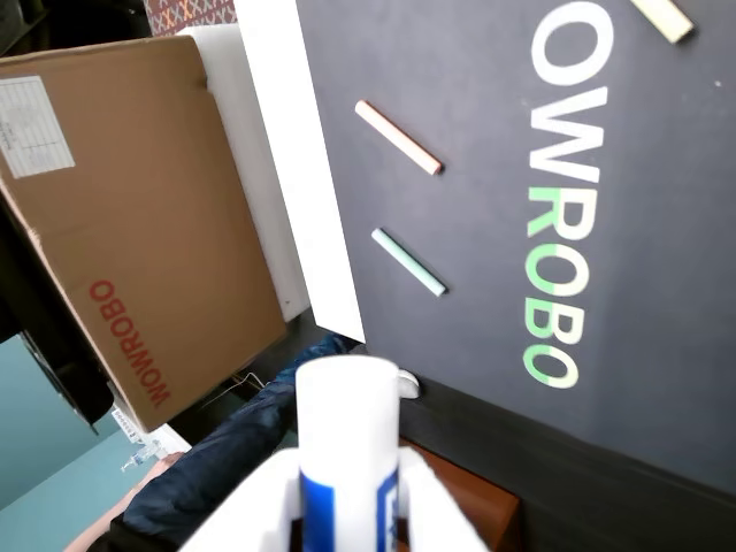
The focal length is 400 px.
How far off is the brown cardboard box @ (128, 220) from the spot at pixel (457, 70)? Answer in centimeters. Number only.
33.7
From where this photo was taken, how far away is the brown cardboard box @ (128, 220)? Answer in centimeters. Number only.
39.9
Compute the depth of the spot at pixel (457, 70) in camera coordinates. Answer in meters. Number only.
0.249
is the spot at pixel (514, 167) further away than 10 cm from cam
Yes
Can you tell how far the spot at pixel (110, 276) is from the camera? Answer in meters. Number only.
0.397
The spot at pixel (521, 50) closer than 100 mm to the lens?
No
